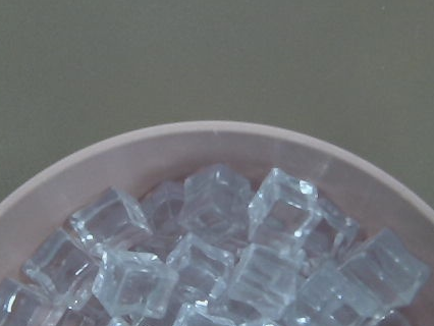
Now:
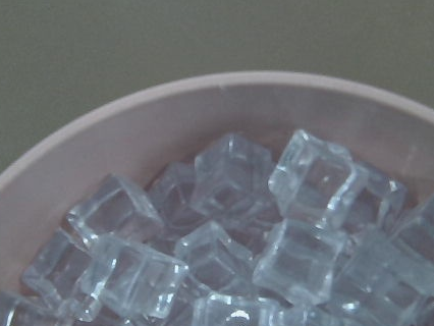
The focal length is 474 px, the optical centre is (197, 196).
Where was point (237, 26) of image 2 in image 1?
[233, 58]
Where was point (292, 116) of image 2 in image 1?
[271, 157]
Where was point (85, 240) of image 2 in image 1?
[82, 240]
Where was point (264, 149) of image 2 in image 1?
[245, 179]
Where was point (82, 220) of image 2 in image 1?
[82, 223]
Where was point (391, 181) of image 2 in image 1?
[347, 218]
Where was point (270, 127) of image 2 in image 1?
[251, 163]
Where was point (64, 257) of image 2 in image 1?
[61, 252]
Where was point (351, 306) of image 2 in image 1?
[303, 320]
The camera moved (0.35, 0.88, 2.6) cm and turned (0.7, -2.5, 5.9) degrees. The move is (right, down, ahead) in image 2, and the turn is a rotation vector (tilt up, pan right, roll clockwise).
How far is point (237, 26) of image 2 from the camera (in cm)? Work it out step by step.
Same point in image 1: (233, 58)
Lens distortion: small
Corrected for the turn = (233, 58) rotated by (-0.7, 2.5, -5.9) degrees = (240, 60)
Shift in y = 60 - 26 = 34 px
Pixels from centre = 60 - 196 = -136 px
Depth = (focal length * move down - pixels from centre * move ahead) / shift = (474 * 0.88 - (-136) * 2.6) / 34 = (417.12 - (-353.6)) / 34 = 770.72 / 34 = 22.7 cm
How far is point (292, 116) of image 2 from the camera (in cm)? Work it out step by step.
Same point in image 1: (271, 157)
Lens distortion: small
Corrected for the turn = (271, 157) rotated by (-0.7, 2.5, -5.9) degrees = (288, 154)
Shift in y = 154 - 116 = 38 px
Pixels from centre = 154 - 196 = -42 px
Depth = (focal length * move down - pixels from centre * move ahead) / shift = (474 * 0.88 - (-42) * 2.6) / 38 = (417.12 - (-109.2)) / 38 = 526.32 / 38 = 13.9 cm
